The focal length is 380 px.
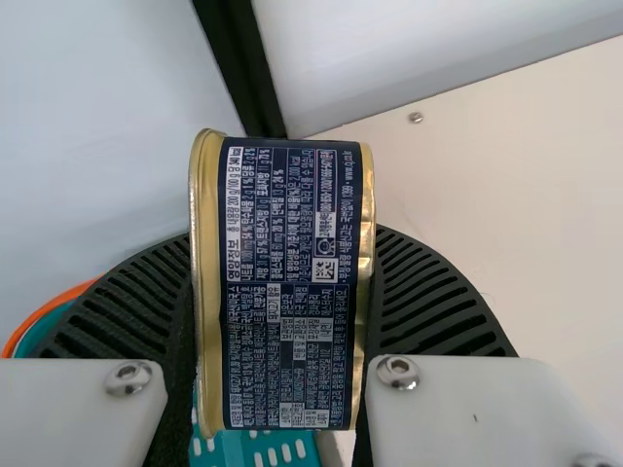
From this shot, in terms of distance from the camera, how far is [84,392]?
0.206 feet

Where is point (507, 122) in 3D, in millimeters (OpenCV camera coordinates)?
(192, -103, 370)

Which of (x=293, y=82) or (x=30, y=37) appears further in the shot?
(x=293, y=82)

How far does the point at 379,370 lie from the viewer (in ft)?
0.219

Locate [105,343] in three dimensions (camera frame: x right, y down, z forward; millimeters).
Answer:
(-44, 25, 81)

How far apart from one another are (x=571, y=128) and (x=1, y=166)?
565mm

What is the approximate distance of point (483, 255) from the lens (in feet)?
1.043

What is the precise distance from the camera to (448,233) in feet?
1.081

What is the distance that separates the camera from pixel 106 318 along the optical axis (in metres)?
0.087

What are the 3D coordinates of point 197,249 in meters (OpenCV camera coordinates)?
(-0.030, 0.006, 0.098)

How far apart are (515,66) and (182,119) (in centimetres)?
39.5

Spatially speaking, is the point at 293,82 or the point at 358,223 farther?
the point at 293,82

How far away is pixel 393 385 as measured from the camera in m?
0.064

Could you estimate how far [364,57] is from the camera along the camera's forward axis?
40.1 centimetres

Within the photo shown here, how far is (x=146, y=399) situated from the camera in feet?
0.203

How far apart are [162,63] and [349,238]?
0.318 meters

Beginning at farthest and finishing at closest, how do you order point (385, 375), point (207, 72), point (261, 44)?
point (207, 72) > point (261, 44) > point (385, 375)

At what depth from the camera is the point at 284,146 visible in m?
0.100

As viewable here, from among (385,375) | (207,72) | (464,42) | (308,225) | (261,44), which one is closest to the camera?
(385,375)

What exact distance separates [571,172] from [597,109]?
0.265 ft

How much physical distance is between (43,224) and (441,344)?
53.1 centimetres

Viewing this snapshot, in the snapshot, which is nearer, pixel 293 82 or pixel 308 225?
pixel 308 225

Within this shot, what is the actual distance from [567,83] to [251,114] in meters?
0.319
